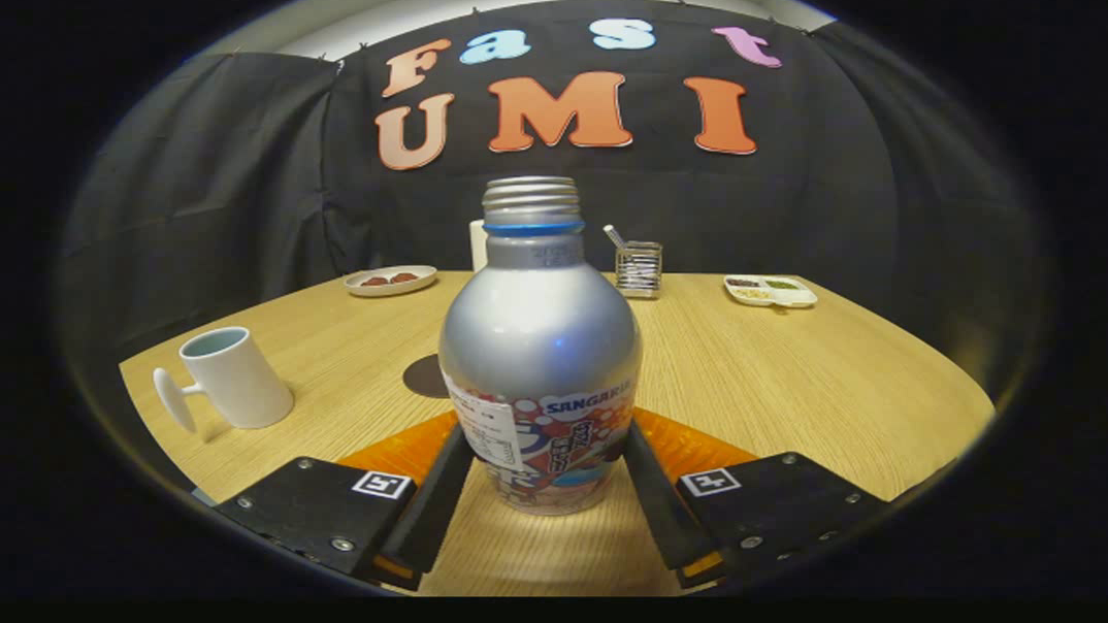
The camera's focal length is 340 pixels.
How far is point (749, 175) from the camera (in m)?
0.74
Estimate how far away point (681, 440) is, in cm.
10.7
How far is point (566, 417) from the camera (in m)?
0.10
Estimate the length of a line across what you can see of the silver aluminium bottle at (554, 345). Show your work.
Physical size ≈ 6.3 cm
Edge pixels: (442, 327), (640, 360)
Size in the image = √((640 - 442)² + (360 - 327)²) = 201 px
